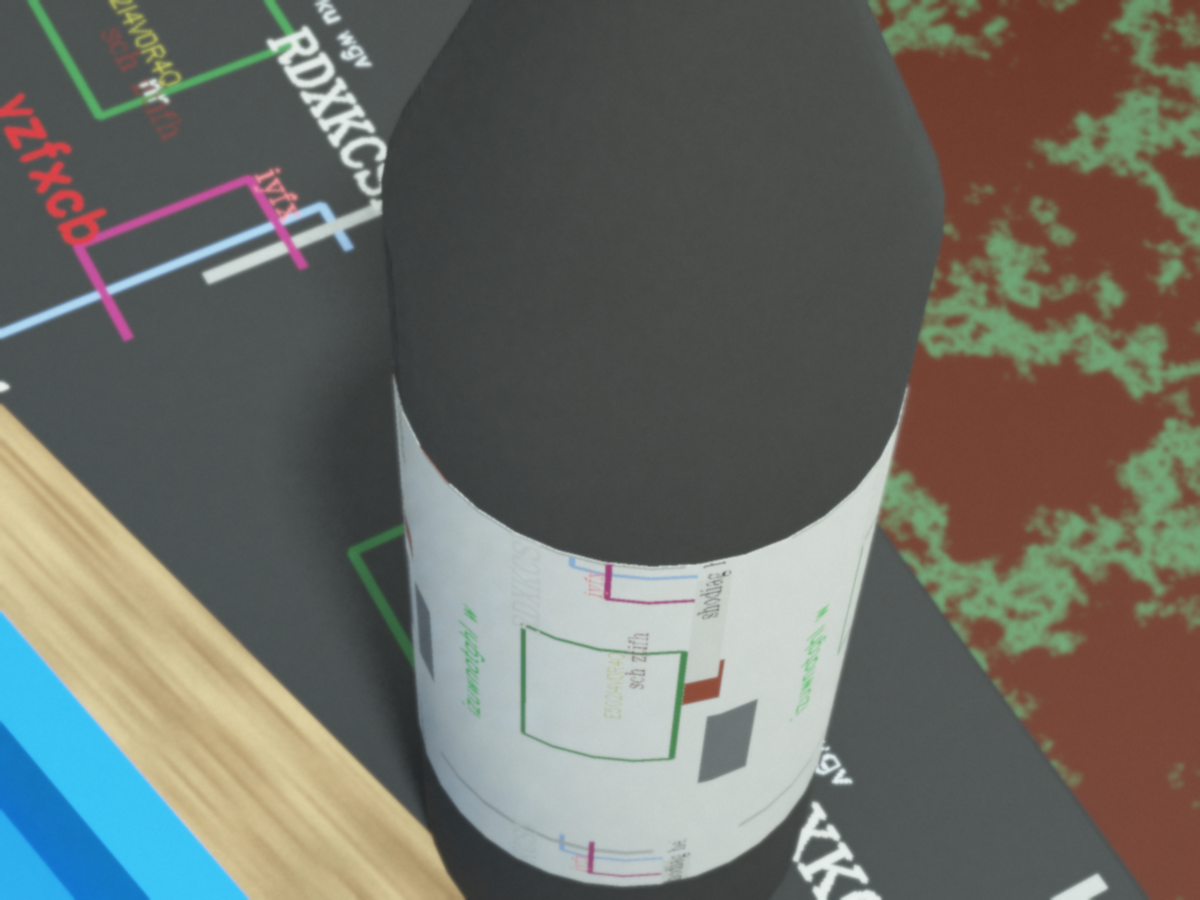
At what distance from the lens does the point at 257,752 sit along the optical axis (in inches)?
18.75

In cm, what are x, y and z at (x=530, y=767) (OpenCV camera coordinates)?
(-1.1, 5.2, 38.9)

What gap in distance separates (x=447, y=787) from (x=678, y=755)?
0.064 meters

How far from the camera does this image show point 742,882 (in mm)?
437

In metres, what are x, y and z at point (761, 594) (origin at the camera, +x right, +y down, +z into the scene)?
(0.023, 0.021, 0.342)

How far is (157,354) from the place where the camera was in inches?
20.87

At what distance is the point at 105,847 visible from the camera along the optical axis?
1.262ft

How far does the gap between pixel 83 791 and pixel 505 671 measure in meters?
0.077

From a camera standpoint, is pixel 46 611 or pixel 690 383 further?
pixel 46 611

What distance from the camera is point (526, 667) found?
1.186 ft

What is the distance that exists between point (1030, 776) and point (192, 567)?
179 millimetres

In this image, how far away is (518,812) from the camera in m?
0.406

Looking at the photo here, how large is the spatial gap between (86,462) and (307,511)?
5.0 centimetres

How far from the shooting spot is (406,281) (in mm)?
309

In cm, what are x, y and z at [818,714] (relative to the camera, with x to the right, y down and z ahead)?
(3.7, 4.5, 40.2)

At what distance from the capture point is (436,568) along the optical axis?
14.23 inches

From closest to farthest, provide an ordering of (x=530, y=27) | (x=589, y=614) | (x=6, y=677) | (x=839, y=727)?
(x=530, y=27) < (x=589, y=614) < (x=6, y=677) < (x=839, y=727)

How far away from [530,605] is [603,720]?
31 millimetres

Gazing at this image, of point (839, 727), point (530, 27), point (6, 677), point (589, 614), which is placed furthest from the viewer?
point (839, 727)

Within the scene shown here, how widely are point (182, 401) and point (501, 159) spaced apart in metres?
0.249

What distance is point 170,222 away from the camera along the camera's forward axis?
55.1 cm

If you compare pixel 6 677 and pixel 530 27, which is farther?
pixel 6 677
